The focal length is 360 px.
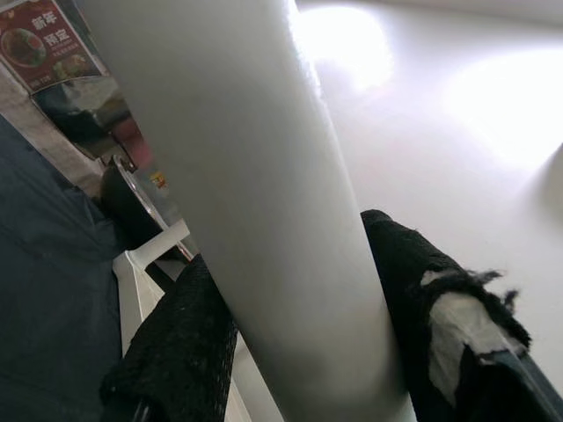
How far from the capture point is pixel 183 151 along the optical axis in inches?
2.26

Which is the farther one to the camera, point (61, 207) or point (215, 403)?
point (61, 207)

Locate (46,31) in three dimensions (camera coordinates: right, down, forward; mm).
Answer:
(-567, -425, 845)

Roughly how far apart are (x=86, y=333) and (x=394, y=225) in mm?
419

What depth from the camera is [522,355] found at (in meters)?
0.06

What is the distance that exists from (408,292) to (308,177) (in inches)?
1.12

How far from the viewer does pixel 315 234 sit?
0.195ft

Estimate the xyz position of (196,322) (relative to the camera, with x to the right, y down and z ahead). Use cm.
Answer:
(-1.6, 2.0, 6.3)

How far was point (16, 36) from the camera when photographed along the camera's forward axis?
2.703ft

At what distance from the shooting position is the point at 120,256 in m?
0.68

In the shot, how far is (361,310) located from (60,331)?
382 mm

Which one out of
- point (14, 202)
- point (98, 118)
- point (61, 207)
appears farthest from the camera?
point (98, 118)

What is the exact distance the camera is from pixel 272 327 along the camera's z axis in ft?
0.21

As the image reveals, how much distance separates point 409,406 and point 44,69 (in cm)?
109.7

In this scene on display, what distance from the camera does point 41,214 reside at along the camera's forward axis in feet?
1.59

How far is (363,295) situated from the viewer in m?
0.07

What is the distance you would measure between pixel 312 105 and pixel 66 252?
0.52m

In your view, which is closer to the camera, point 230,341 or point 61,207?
point 230,341

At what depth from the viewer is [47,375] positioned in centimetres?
29.2

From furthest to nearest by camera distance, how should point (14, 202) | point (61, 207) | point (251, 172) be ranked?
point (61, 207) → point (14, 202) → point (251, 172)

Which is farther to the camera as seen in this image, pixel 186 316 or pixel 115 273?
pixel 115 273

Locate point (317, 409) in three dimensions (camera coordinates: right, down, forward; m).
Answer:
(0.006, 0.038, 0.069)
